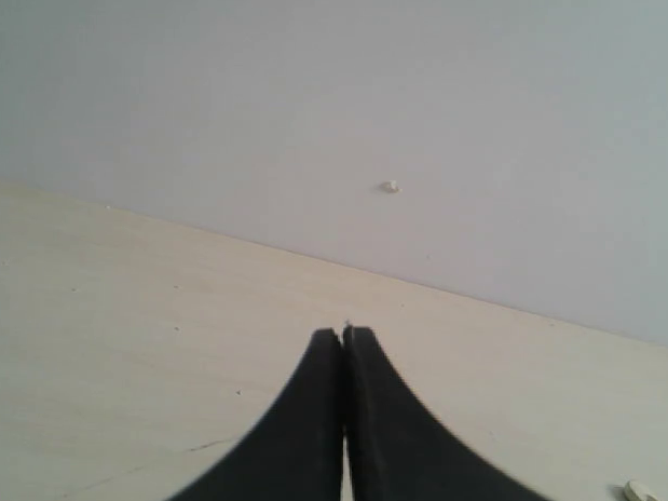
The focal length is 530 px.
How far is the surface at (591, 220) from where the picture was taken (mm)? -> roughly 712 millimetres
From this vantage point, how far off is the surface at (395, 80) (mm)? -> roughly 607 millimetres
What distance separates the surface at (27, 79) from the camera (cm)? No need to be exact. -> roughly 59 centimetres
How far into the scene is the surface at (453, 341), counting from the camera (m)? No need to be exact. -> roughly 0.63 metres
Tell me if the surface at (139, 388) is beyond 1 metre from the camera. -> nope
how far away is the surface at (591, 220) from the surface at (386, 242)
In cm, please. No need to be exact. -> roughly 27 centimetres
